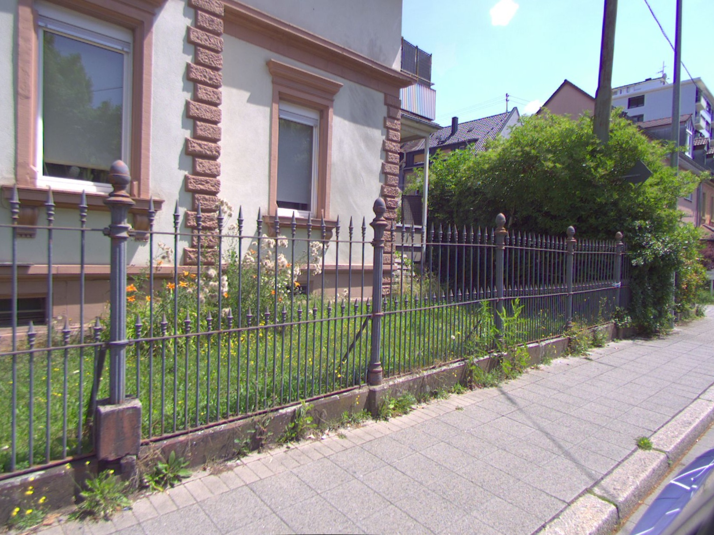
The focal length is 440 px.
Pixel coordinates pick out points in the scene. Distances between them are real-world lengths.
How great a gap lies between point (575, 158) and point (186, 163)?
291 inches

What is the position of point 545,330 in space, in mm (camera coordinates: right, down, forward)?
(2547, 825, 6219)

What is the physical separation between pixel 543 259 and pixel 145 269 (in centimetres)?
845

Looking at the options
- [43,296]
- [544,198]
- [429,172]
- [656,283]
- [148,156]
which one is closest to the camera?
[43,296]

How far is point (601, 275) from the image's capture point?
8.97 meters

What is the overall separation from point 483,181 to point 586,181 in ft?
8.30

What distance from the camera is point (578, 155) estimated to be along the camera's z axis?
8.72m

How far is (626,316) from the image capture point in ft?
26.1

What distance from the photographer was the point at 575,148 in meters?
9.02

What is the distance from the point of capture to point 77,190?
5.00 m

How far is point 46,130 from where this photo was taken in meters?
4.90

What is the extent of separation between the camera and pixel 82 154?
5129 mm

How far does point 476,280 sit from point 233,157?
7.69 m

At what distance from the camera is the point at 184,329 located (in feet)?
16.4

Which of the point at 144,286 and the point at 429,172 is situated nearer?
the point at 144,286

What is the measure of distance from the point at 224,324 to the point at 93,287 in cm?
164

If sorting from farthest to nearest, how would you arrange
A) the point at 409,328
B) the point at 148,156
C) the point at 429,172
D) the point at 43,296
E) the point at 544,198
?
1. the point at 429,172
2. the point at 544,198
3. the point at 409,328
4. the point at 148,156
5. the point at 43,296

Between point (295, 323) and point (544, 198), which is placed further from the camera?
point (544, 198)

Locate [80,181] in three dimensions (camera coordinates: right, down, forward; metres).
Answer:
(-3.30, -0.99, 5.07)

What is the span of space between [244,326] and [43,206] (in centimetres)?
254

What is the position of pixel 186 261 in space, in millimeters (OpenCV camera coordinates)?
(-2226, -73, 5634)

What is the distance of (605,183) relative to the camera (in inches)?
356

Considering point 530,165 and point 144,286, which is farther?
point 530,165
